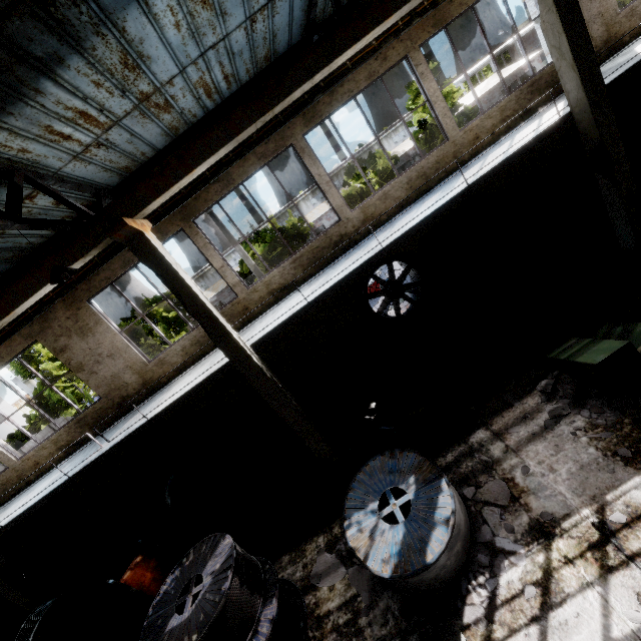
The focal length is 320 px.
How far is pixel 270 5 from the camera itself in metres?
6.67

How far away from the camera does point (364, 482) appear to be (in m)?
6.26

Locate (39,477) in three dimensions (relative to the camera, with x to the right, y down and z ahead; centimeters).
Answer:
(-974, 543, 1111)

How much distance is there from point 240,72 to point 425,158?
18.7ft

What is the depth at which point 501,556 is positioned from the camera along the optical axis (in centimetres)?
500

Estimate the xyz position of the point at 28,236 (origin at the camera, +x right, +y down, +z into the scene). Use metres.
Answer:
(-7.65, -2.19, 8.40)

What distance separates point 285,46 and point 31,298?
877 centimetres

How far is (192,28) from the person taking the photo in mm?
5809

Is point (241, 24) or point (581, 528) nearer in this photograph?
point (581, 528)

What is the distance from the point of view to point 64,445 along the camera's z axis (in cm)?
1091

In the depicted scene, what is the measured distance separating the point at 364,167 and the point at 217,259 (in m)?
18.8

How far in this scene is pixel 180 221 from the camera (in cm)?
952

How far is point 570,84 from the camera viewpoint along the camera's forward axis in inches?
285

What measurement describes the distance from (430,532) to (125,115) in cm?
969

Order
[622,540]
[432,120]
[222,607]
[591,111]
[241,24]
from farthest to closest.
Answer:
[432,120] > [591,111] > [241,24] > [222,607] > [622,540]

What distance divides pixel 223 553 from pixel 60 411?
29.4 metres

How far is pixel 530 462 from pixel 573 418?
1202mm

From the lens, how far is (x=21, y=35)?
4031 mm

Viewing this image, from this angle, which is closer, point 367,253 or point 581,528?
point 581,528

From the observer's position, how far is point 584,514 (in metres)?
4.81

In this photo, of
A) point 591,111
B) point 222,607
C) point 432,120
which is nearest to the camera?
point 222,607

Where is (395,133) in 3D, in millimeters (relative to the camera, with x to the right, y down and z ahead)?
(11670, -29213, 50125)
